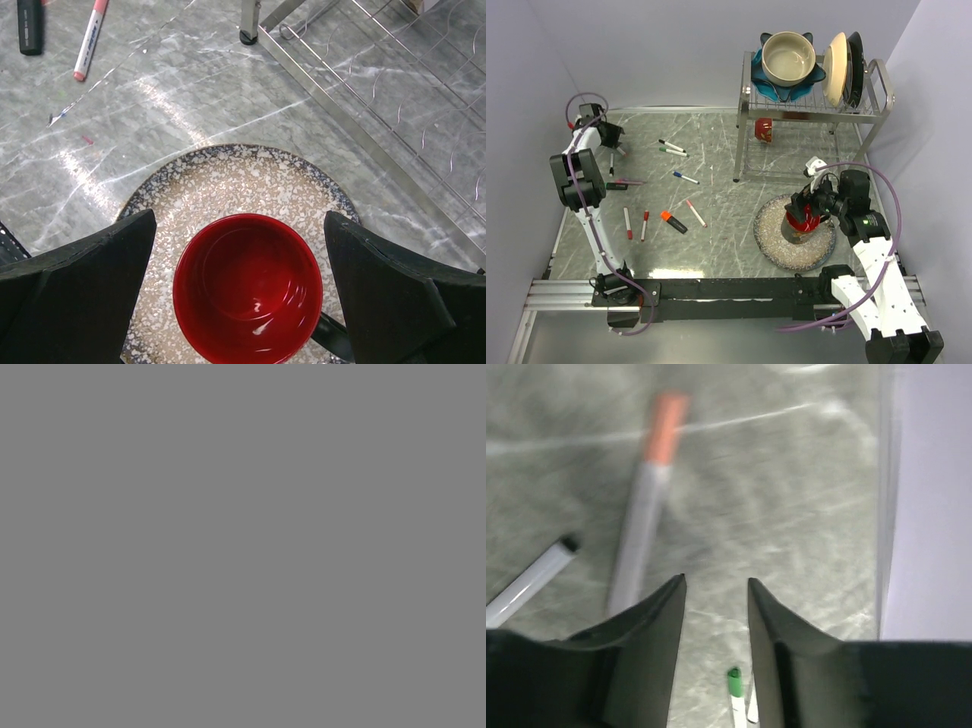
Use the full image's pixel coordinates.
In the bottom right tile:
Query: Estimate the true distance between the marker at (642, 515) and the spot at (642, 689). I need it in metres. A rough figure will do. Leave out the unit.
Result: 0.09
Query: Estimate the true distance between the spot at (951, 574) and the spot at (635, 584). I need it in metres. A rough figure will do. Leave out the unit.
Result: 0.32
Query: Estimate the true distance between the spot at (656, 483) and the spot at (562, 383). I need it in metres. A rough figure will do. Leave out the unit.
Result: 0.06
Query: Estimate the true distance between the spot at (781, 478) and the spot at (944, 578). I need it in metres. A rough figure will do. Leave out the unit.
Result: 0.25
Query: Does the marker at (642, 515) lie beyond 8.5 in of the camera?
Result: nope
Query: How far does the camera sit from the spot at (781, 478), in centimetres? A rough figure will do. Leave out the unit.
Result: 20
